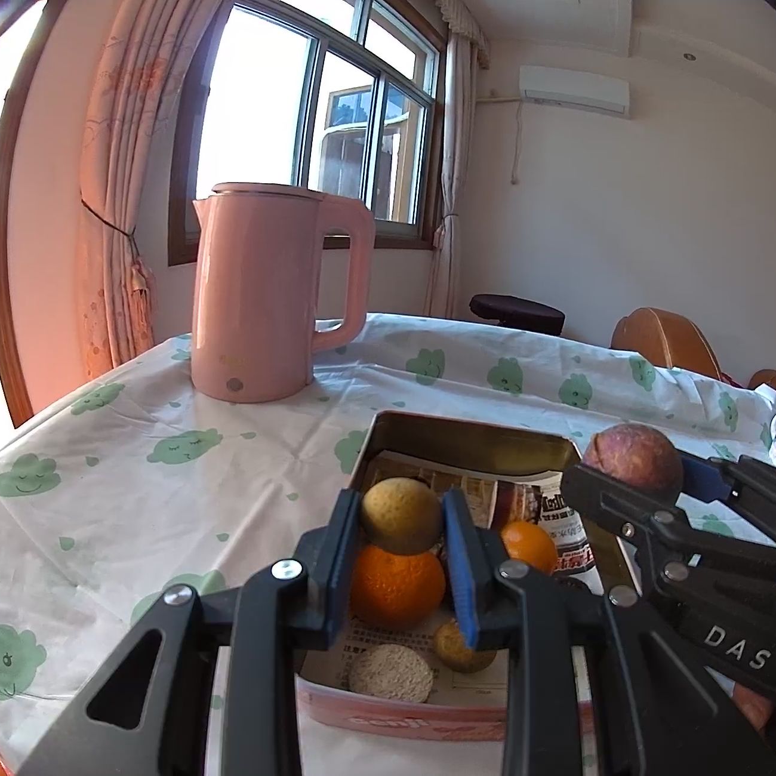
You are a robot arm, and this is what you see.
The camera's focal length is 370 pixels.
Operator: What width must the gripper clear to close on the small yellow-brown fruit?
Robot: 1.0 inches
Operator: checking depth order, the dark stool or the open tin box nearer the camera?
Robot: the open tin box
Operator: Distance of the cloud-print tablecloth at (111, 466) from the lens?
Robot: 8.5 inches
Operator: Which one is more in the foreground, the pink electric kettle or the small yellow-brown fruit?
Robot: the small yellow-brown fruit
